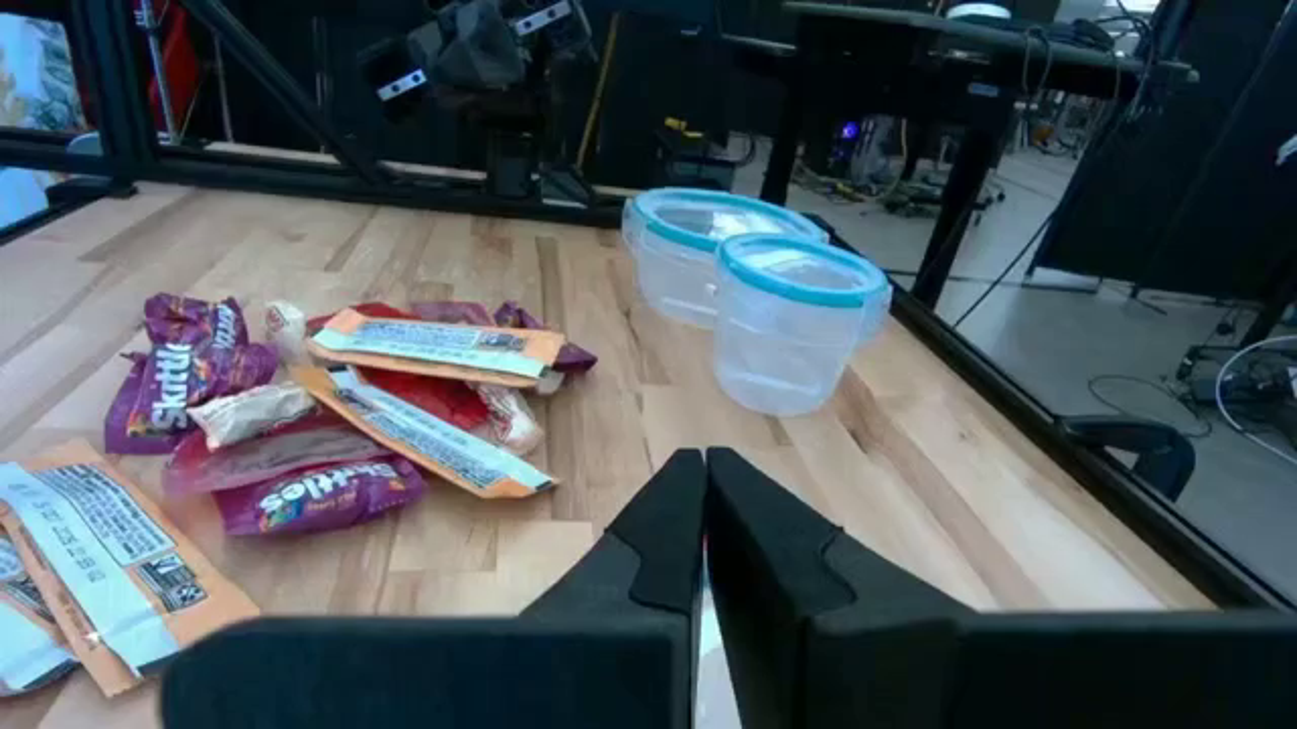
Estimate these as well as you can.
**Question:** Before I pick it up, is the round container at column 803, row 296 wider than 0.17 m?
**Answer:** no

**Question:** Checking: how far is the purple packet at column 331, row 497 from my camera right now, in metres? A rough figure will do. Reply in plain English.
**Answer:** The purple packet at column 331, row 497 is at a depth of 0.29 m.

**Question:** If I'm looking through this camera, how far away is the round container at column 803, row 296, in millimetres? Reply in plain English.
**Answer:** The depth of the round container at column 803, row 296 is 366 mm.

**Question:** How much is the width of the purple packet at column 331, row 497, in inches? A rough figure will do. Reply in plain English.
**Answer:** To grasp the purple packet at column 331, row 497, the gripper must open about 1 in.

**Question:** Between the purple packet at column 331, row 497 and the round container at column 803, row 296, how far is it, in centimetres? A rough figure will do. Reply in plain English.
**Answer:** The distance of the round container at column 803, row 296 from the purple packet at column 331, row 497 is about 26 cm.

